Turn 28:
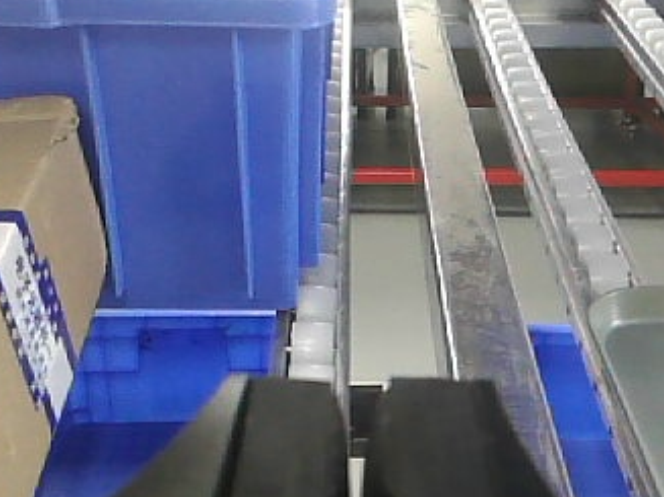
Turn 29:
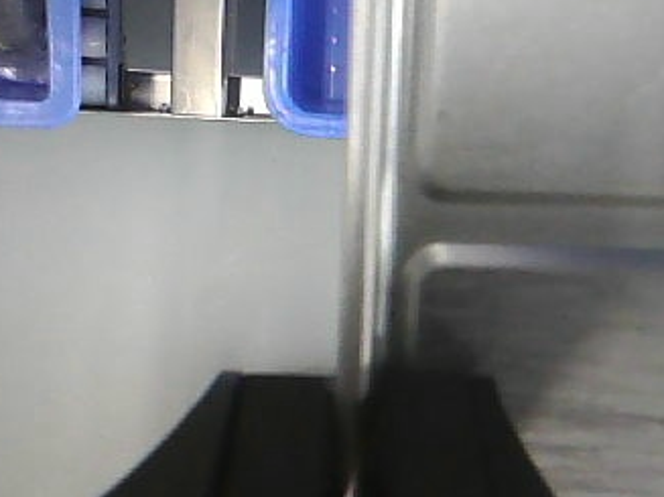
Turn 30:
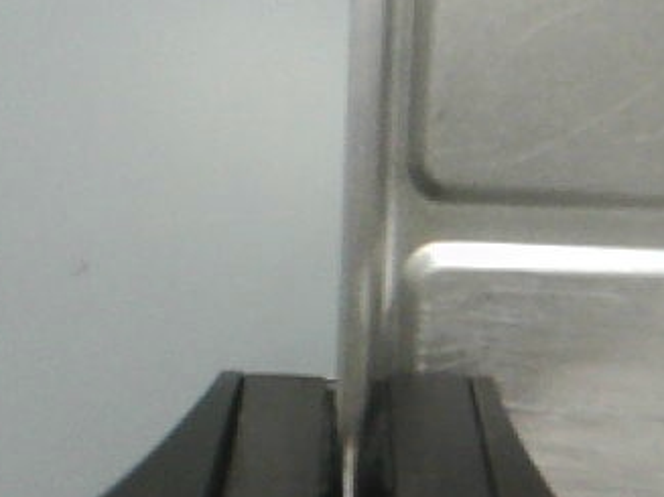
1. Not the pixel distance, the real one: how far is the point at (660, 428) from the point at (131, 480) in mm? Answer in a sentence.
The Euclidean distance from the point at (660, 428) to the point at (131, 480) measures 72 mm.
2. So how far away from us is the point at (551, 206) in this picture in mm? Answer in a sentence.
From where the picture was taken, the point at (551, 206) is about 120 mm away.
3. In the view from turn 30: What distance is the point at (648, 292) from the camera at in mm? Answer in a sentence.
From where the picture was taken, the point at (648, 292) is about 122 mm away.
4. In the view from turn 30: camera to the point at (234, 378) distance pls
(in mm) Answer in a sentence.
Measured from the camera, the point at (234, 378) is 116 mm away.
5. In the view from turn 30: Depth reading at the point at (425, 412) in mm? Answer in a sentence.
The point at (425, 412) has a depth from the camera of 105 mm.
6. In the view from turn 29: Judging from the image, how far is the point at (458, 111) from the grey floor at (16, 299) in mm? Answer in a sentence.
As the crow flies, the point at (458, 111) to the grey floor at (16, 299) is 879 mm.
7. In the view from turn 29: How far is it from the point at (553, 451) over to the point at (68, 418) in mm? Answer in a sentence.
The 3D distance between the point at (553, 451) and the point at (68, 418) comes to 889 mm.
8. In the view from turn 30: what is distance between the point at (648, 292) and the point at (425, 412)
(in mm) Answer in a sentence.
The real-world distance between the point at (648, 292) and the point at (425, 412) is approximately 35 mm.
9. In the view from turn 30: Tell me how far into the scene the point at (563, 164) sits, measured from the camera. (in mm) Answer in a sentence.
The picture puts the point at (563, 164) at a depth of 118 mm.
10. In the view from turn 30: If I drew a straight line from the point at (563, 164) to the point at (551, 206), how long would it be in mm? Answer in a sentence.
From the point at (563, 164) to the point at (551, 206) it is 5 mm.
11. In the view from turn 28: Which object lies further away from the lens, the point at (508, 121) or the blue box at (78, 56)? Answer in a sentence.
Ranking the point at (508, 121) and the blue box at (78, 56) by depth, the farther comes out as the point at (508, 121).
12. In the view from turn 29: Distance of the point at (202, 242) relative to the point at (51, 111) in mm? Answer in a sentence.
The point at (51, 111) and the point at (202, 242) sit about 254 mm from each other.
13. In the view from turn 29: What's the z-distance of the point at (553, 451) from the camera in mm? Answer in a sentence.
The distance from the camera to the point at (553, 451) is 128 mm.
